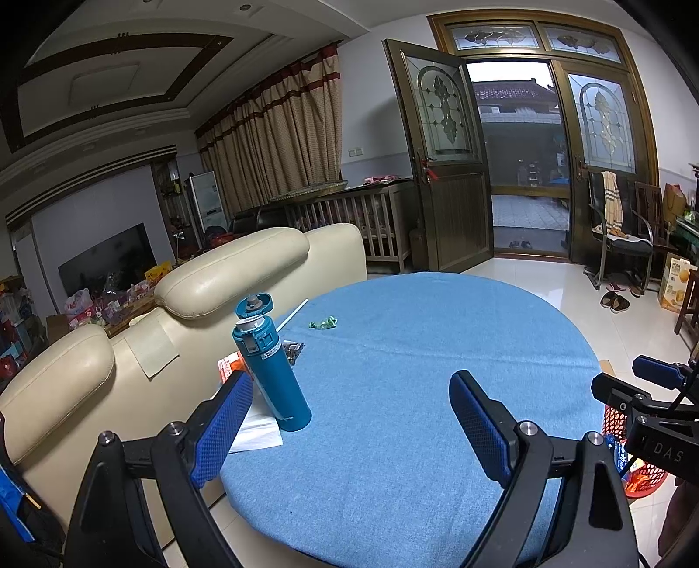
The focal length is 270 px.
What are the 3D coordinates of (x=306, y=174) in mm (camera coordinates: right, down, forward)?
(-525, -1550, 3011)

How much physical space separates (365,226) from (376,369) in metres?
1.96

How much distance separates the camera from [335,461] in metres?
0.35

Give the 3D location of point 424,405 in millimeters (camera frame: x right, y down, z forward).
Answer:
(129, 179, 422)

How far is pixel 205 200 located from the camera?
3689 mm

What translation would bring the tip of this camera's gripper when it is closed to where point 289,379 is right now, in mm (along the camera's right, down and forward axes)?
(-90, 85, 261)

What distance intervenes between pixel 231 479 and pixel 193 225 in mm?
4396

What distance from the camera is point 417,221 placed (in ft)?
7.77

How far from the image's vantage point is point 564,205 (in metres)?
1.99

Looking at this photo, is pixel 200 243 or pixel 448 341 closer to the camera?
pixel 448 341

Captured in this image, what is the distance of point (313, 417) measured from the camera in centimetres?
44.5

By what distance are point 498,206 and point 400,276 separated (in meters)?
2.30

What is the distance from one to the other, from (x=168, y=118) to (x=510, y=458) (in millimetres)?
4688

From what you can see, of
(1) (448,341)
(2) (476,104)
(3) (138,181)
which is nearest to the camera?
(1) (448,341)

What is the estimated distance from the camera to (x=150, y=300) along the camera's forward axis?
1979 millimetres

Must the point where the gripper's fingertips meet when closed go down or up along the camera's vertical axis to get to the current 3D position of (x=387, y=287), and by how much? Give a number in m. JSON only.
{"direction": "up", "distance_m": 0.076}

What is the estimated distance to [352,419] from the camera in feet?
1.40

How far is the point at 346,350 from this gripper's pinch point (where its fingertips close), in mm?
486

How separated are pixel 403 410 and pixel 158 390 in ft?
1.82

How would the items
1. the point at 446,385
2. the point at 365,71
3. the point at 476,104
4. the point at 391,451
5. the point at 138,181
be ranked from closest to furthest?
the point at 391,451 → the point at 446,385 → the point at 476,104 → the point at 365,71 → the point at 138,181

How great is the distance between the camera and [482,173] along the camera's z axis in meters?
2.04

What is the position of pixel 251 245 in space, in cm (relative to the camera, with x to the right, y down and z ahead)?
(-28.7, -16.1, 74.4)

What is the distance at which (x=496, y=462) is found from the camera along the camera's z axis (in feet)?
0.22

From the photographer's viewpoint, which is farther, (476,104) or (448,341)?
(476,104)

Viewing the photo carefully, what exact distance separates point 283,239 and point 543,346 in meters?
0.78

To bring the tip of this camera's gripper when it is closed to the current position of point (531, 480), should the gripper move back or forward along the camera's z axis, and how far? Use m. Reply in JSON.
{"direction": "back", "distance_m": 0.082}

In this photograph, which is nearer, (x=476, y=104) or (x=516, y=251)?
(x=476, y=104)
